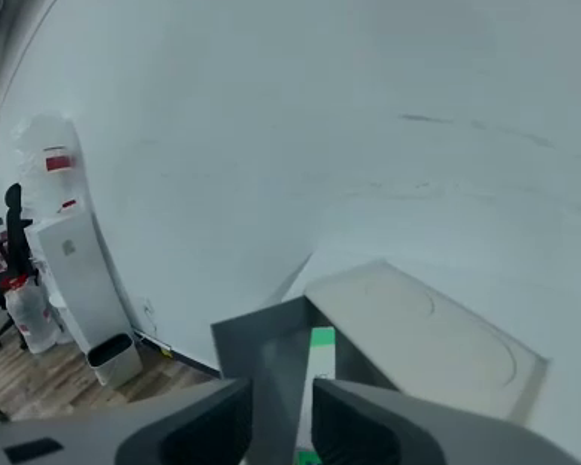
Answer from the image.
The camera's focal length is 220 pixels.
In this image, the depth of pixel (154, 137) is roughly 59.6 centimeters.
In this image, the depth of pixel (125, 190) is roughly 71.1 centimeters.
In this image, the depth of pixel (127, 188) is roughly 70.4 centimeters.
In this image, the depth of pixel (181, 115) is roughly 54.5 centimeters.
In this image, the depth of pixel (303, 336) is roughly 24.7 centimeters.
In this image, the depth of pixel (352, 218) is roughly 46.7 centimeters.
